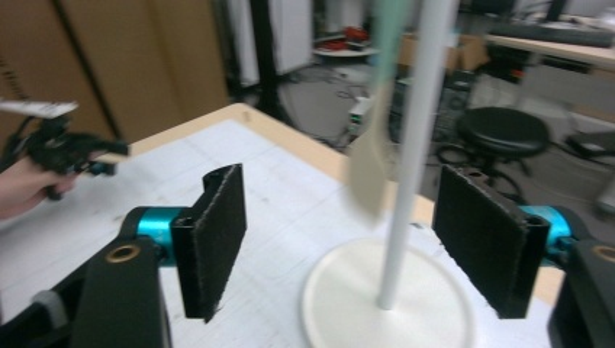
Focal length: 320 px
[request] What's the depth to the point at [614, 186]? [m] Answer in JSON.
[reply] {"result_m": 1.42}
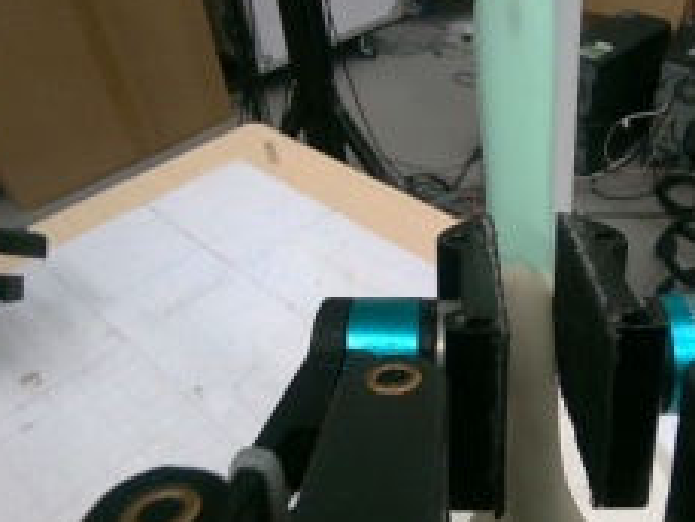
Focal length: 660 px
[request] What's the depth to the point at [74, 380]? [m] Answer in JSON.
[reply] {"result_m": 0.63}
